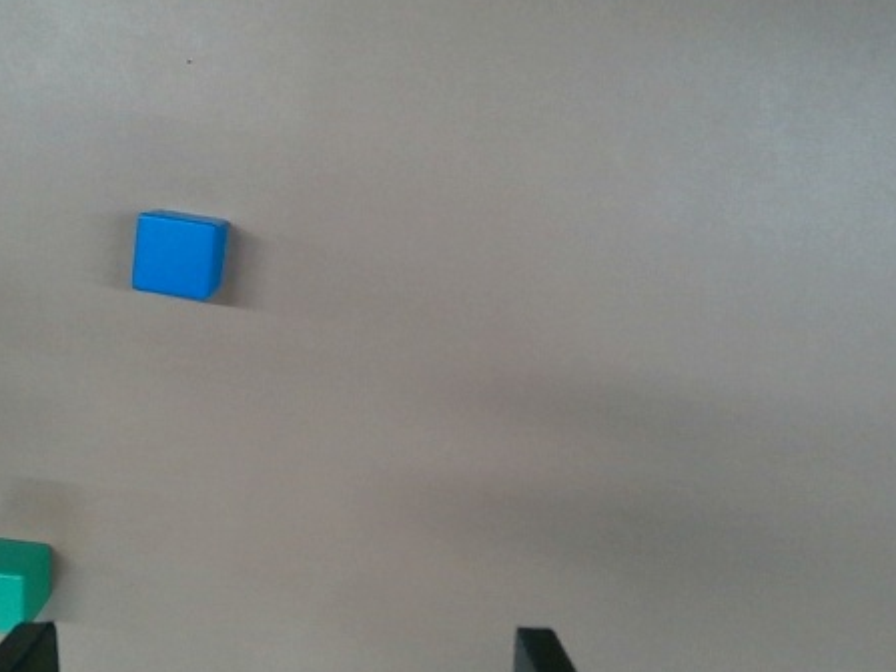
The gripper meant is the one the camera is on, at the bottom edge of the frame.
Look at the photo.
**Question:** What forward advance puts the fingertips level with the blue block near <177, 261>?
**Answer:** Approximately 13.4 inches.

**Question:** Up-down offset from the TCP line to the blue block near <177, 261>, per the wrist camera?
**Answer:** 3.4 inches up relative to the gripper axis.

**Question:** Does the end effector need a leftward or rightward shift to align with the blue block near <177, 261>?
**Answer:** My answer: left.

